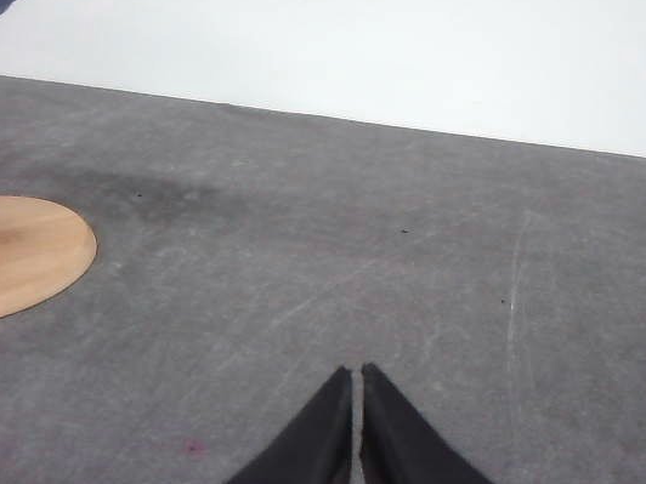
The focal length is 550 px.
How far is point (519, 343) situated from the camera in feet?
1.108

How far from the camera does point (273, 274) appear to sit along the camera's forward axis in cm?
38.6

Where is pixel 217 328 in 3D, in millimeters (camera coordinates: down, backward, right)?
(52, -332, -63)

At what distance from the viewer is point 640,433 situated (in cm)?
27.9

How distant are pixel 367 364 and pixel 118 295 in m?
0.163

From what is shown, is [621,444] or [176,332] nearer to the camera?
[621,444]

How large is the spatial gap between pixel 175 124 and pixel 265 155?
131mm

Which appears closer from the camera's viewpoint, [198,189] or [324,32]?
[198,189]

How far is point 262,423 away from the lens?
27.0 cm

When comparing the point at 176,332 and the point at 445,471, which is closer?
the point at 445,471

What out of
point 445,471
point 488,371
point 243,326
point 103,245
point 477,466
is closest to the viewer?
point 445,471

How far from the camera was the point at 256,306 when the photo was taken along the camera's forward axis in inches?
13.88

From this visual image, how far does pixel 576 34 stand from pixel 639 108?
123 mm

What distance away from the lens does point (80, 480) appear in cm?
23.8

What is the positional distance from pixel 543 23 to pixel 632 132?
0.179 m

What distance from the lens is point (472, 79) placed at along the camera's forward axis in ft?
2.187

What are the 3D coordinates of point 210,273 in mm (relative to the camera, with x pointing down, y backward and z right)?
(22, -382, -77)

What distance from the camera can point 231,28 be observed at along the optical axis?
2.239ft

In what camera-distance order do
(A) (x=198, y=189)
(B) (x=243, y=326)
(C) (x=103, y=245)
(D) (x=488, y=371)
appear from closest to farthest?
(D) (x=488, y=371) < (B) (x=243, y=326) < (C) (x=103, y=245) < (A) (x=198, y=189)

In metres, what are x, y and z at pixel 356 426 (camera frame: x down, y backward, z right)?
(0.084, -0.247, 0.015)

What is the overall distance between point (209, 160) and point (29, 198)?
173mm

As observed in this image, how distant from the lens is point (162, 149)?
57.1cm

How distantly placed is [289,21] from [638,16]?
1.309 ft
